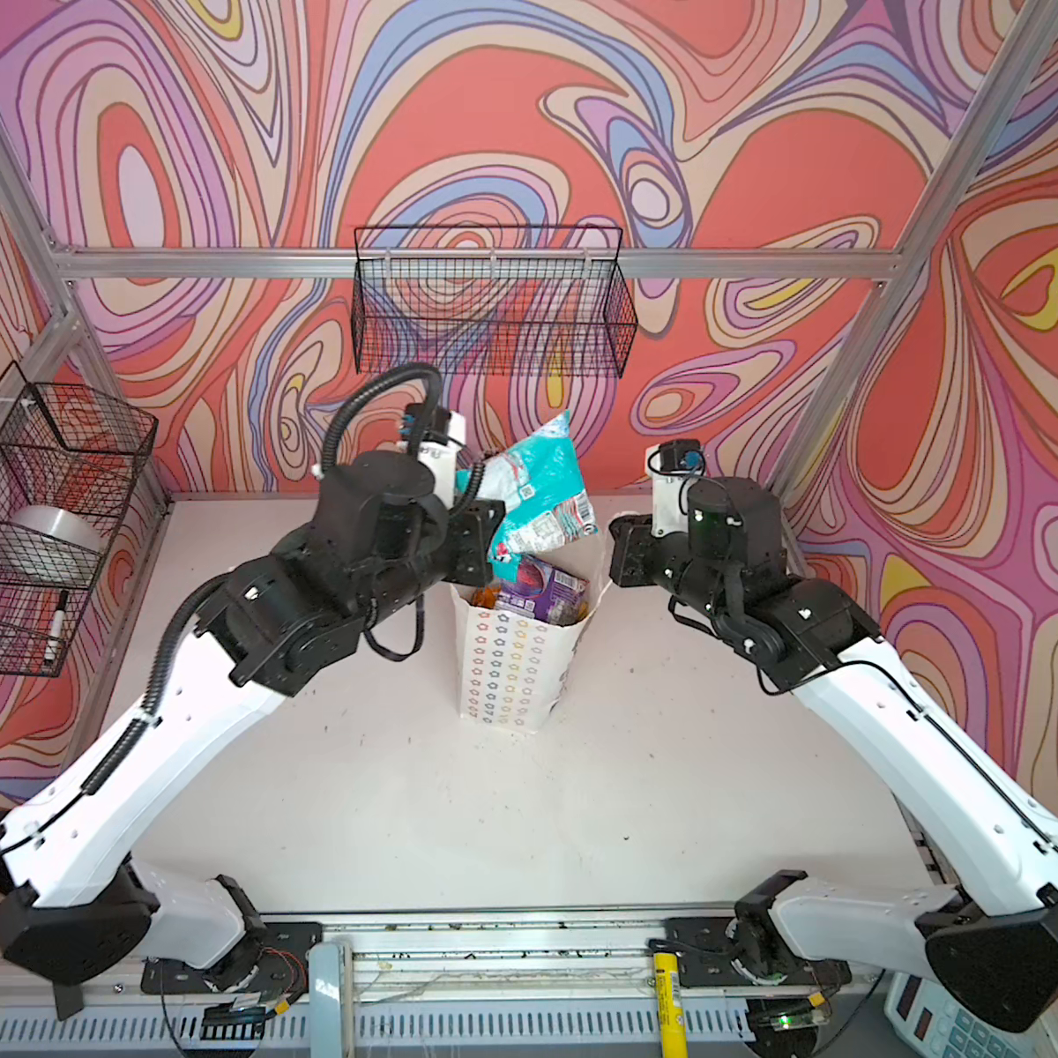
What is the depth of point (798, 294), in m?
0.991
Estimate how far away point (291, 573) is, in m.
0.429
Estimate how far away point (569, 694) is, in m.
0.970
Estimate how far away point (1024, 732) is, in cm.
74.5
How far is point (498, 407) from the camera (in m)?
1.148
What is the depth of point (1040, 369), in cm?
72.3
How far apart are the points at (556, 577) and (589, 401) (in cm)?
43.3
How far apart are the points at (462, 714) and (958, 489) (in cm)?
72.4
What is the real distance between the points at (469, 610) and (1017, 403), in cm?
68.4
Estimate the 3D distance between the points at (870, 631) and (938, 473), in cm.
54.5
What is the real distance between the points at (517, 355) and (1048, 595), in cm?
75.1
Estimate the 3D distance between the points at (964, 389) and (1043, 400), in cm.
12.0
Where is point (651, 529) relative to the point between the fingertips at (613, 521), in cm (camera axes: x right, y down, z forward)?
1.0, 1.4, -10.6
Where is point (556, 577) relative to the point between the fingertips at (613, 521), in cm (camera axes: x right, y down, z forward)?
-4.3, 6.7, 11.6
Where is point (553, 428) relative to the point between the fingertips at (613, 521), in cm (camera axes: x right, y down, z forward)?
-8.7, -8.3, -11.0
